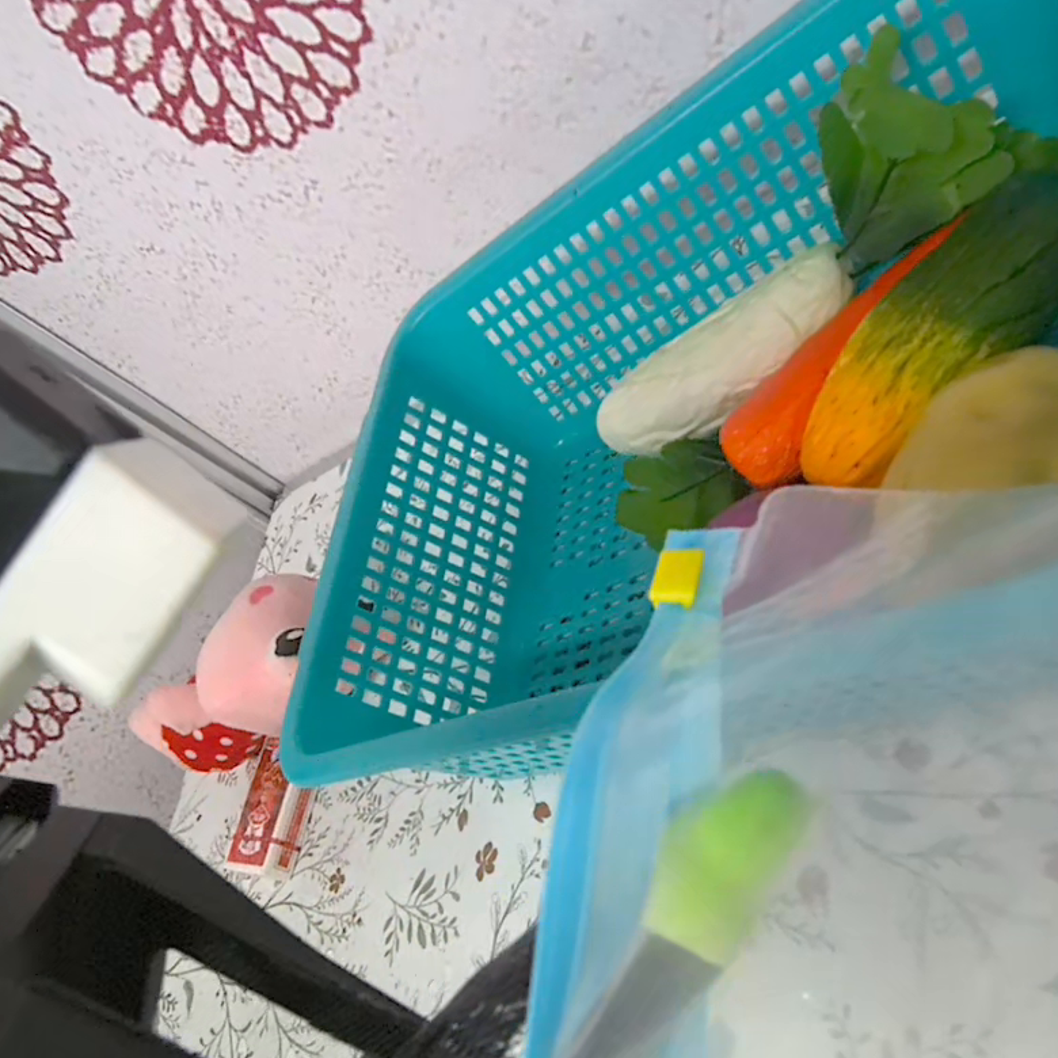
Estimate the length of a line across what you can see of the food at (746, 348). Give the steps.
Real size ≈ 12.2 cm
Endpoints: (608, 444), (847, 278)
Size in the image = √((847 − 608)² + (444 − 278)²) = 291 px
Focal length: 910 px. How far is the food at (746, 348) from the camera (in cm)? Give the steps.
Depth = focal length × real size / size in the image = 910 × 12.2 / 291 = 38.2 cm
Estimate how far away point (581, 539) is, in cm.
48.4
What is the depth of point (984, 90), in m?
0.328
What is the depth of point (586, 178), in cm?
40.8
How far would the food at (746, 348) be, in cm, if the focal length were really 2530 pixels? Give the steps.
Depth = focal length × real size / size in the image = 2530 × 12.2 / 291 = 106.1 cm
